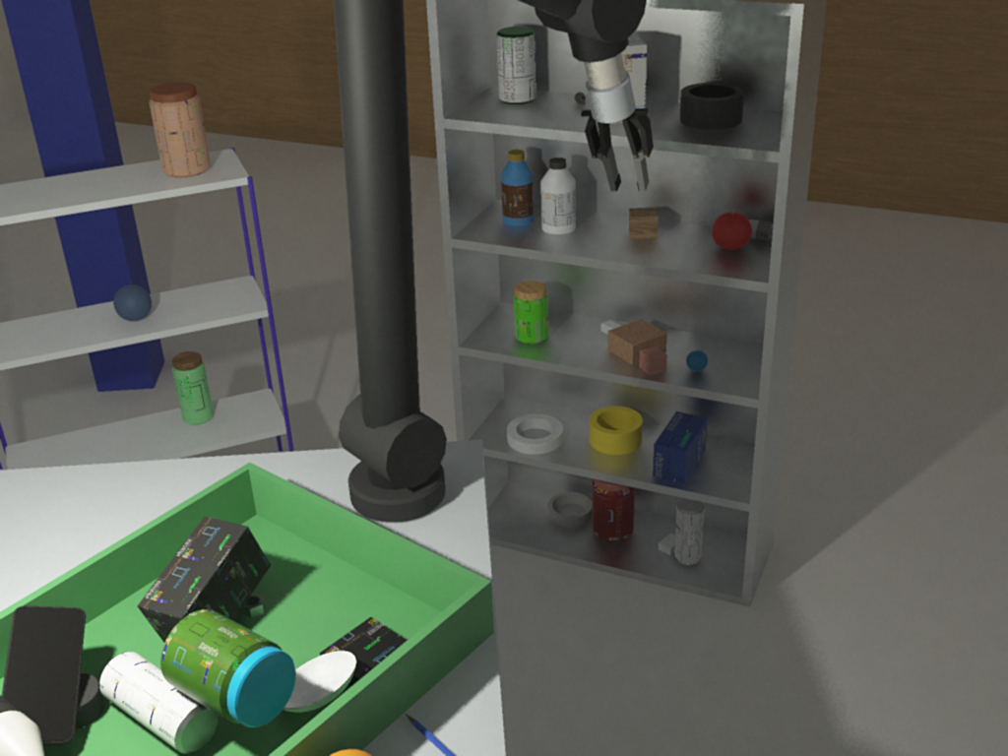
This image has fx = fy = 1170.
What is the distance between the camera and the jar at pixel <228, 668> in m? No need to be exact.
~1.1 m
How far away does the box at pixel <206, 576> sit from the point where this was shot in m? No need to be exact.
~1.3 m
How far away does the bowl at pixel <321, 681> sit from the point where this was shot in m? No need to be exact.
~1.2 m
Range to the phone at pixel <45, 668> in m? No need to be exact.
~1.2 m
